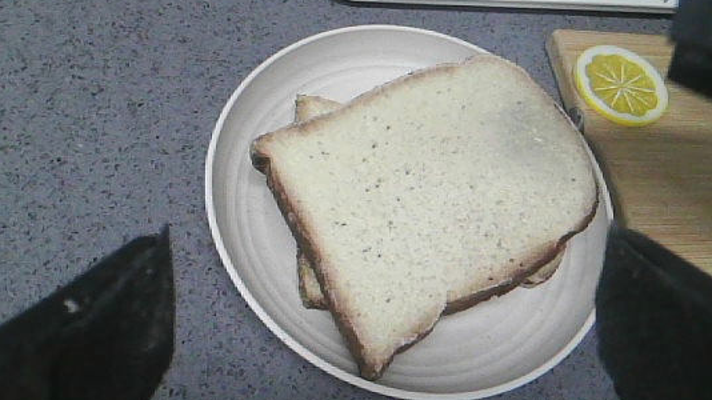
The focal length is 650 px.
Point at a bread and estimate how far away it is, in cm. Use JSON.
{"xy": [434, 191], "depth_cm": 28.5}
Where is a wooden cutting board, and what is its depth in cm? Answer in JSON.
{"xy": [704, 179], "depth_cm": 36.7}
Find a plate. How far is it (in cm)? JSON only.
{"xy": [491, 348], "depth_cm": 29.4}
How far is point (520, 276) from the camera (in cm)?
28.0
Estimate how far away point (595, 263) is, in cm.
31.7
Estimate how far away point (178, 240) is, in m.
0.298
